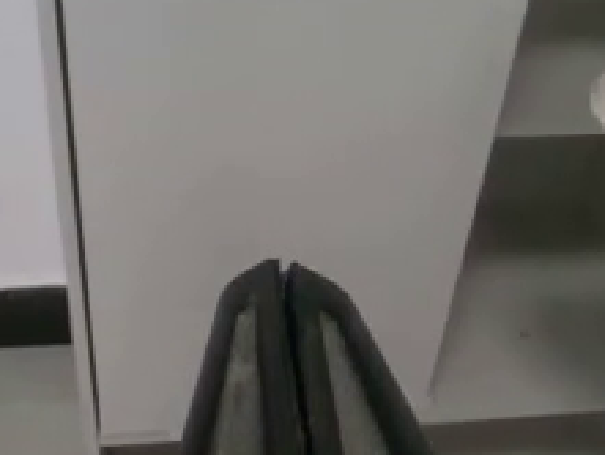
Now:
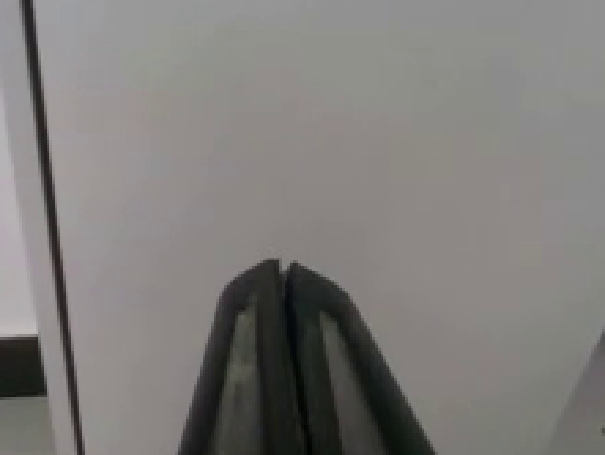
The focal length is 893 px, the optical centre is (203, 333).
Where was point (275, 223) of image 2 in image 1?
[230, 95]
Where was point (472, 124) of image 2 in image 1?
[358, 20]
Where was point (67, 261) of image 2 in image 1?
[88, 123]
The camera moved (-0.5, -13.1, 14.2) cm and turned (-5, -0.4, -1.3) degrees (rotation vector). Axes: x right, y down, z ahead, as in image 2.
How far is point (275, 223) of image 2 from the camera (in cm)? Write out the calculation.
In image 1: (230, 95)
Lens distortion: small
With the camera's turn undone = (230, 95) rotated by (5, 0.4, 1.3) degrees = (244, 10)
Shift in y = 10 - 223 = -213 px
Pixels from centre = 10 - 333 = -323 px
Depth = (focal length * move down - pixels from centre * move ahead) / shift = (893 * (-13.1) - (-323) * 14.2) / (-213) = (-11698.3 - (-4586.6)) / (-213) = -7111.7 / (-213) = 33.4 cm
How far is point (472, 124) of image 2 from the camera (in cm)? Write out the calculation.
In image 1: (358, 20)
Lens distortion: small
With the camera's turn undone = (358, 20) rotated by (5, 0.4, 1.3) degrees = (378, -67)
Shift in y = -67 - 124 = -191 px
Pixels from centre = -67 - 333 = -400 px
Depth = (focal length * move down - pixels from centre * move ahead) / shift = (893 * (-13.1) - (-400) * 14.2) / (-191) = (-11698.3 - (-5680)) / (-191) = -6018.3 / (-191) = 31.5 cm
